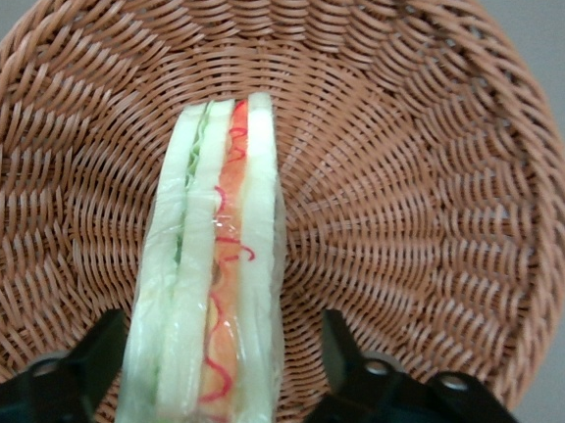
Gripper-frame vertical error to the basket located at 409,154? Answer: 6.8 centimeters up
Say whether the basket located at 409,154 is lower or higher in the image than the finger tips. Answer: higher
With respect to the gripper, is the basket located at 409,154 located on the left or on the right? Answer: right
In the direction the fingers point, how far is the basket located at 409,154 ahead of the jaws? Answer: 5.5 centimeters
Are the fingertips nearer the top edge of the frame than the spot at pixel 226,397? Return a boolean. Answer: true
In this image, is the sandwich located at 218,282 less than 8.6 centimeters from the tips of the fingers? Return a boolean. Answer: true
